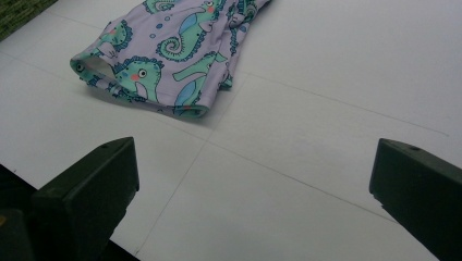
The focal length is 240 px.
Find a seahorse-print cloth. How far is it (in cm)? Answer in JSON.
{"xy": [167, 47], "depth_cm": 26.8}
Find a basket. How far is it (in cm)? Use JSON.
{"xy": [20, 11], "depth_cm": 34.4}
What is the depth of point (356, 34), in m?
0.27
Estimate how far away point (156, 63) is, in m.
0.25
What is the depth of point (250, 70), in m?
0.26
